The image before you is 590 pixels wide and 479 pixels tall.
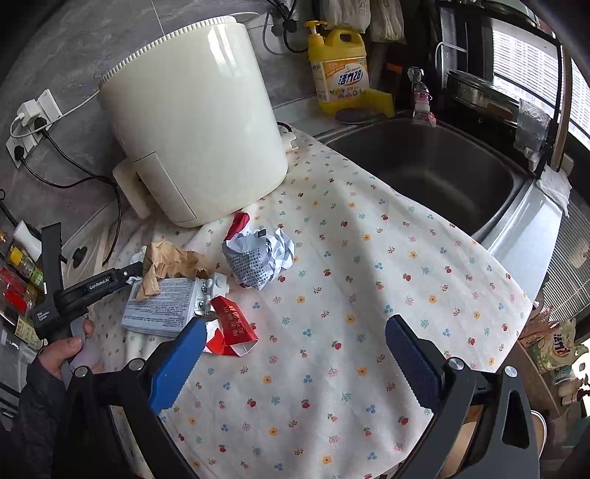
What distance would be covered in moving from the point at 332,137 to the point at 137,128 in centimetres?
34.2

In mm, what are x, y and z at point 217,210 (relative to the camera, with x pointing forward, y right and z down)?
(284, -102, -55)

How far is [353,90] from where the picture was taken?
0.415 meters

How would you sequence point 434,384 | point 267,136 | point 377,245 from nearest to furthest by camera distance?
point 434,384, point 377,245, point 267,136

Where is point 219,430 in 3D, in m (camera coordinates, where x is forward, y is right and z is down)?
(0.145, -0.066, 0.155)

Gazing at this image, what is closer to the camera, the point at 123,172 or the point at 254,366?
the point at 254,366

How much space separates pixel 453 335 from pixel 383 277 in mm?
84

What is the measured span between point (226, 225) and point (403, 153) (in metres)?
0.437

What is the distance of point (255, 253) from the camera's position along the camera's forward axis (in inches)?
7.15

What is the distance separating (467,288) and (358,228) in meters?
0.127

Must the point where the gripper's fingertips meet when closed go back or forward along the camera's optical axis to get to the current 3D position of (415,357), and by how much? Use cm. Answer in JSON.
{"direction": "back", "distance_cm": 5.2}

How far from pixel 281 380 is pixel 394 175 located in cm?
50.6

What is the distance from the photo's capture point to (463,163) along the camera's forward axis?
363 millimetres

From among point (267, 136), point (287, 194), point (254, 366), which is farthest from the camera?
point (287, 194)

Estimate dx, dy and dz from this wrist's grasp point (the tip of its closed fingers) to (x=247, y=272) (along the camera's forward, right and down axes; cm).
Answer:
(5.2, -4.0, -2.1)

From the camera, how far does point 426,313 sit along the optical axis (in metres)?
0.164

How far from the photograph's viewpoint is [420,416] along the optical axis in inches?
4.66

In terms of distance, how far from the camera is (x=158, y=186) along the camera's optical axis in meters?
0.237

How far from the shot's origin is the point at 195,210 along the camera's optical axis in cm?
27.0

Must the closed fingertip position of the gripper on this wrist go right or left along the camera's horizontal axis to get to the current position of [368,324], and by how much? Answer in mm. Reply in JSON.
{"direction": "right", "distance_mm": 61}

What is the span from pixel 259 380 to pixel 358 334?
0.305 ft

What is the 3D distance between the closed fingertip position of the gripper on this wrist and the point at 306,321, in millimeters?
71

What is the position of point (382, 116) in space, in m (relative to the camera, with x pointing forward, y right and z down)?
(0.418, 0.199, -0.309)

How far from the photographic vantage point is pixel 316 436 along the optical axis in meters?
0.131

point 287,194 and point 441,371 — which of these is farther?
point 287,194

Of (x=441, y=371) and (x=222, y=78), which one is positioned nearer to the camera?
(x=441, y=371)

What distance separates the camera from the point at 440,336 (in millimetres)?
150
